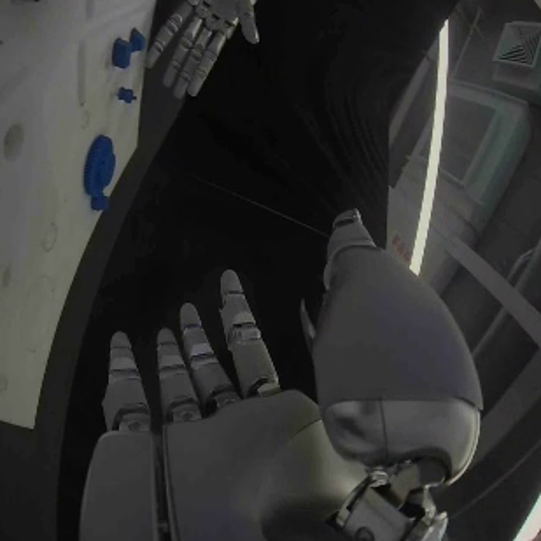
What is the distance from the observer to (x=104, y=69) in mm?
176

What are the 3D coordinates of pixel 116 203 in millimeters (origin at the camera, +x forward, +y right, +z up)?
(374, -283, 93)

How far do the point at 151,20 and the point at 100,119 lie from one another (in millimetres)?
140

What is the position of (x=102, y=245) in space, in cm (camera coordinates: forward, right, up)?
(34.9, -29.0, 3.0)

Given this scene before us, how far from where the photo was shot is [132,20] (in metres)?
0.18

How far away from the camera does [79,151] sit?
0.19m

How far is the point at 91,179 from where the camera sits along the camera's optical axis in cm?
22.5

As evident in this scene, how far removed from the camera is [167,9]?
27.1 centimetres

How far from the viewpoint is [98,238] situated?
12.72 inches

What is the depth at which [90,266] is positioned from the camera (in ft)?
1.01

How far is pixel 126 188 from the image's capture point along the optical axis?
0.41 metres

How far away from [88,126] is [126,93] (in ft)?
0.19

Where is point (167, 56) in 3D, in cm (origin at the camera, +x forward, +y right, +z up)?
(36.5, -20.9, 33.1)

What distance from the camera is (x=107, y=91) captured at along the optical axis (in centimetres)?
20.5
